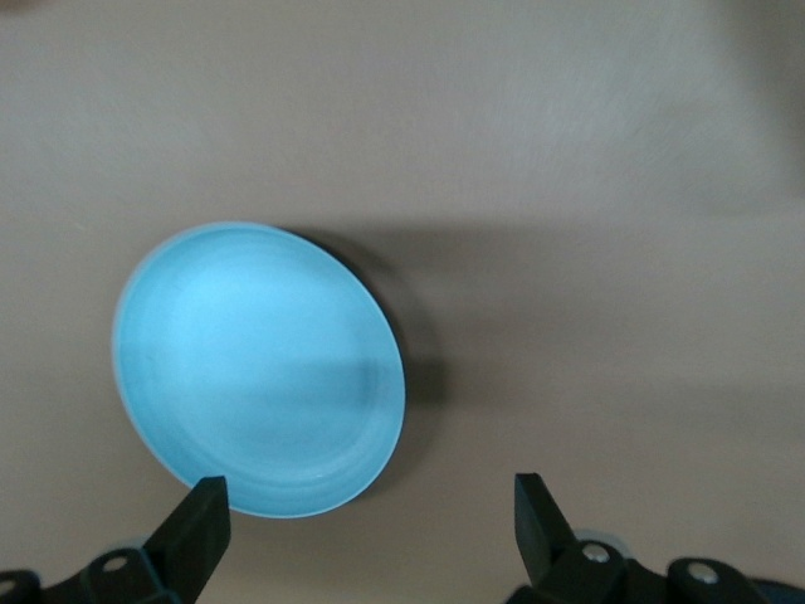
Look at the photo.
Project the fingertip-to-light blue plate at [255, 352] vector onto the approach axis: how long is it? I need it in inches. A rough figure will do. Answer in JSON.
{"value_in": 7}
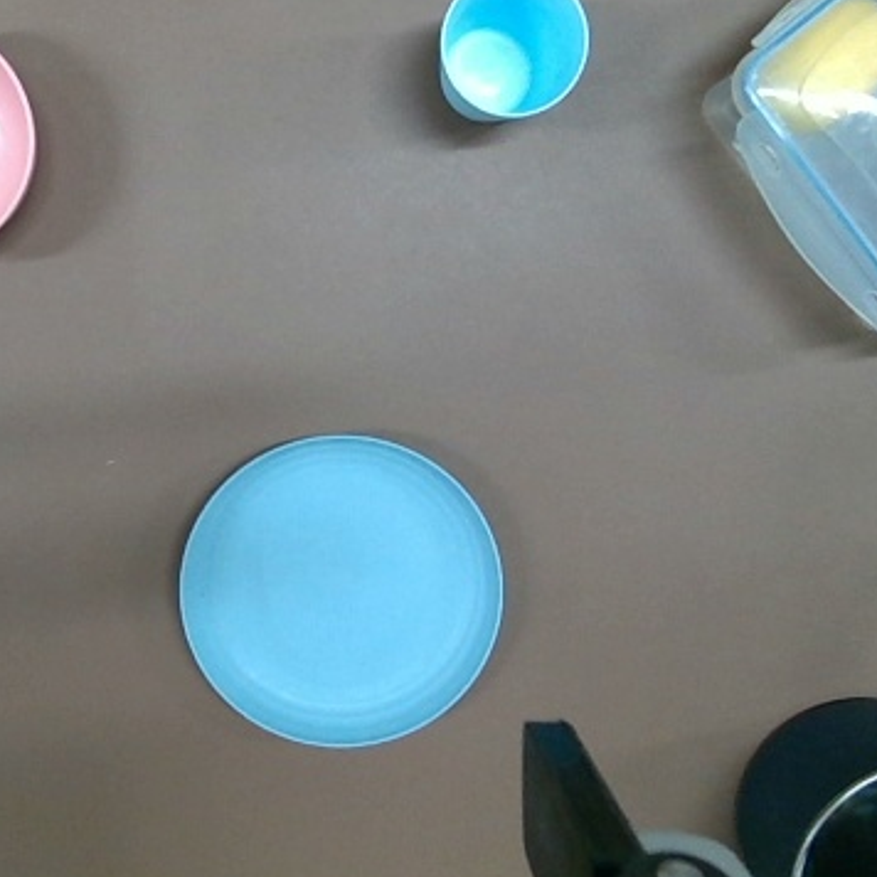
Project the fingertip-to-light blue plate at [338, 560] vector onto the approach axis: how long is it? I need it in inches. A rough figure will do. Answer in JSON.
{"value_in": 17}
